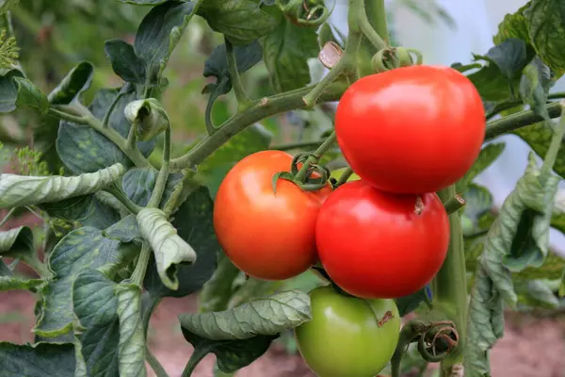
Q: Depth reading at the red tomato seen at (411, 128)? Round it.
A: Maybe 44 centimetres.
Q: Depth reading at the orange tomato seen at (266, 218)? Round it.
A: Maybe 50 centimetres.
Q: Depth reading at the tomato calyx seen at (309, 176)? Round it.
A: Maybe 53 centimetres.
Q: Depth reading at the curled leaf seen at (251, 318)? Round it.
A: Maybe 52 centimetres.
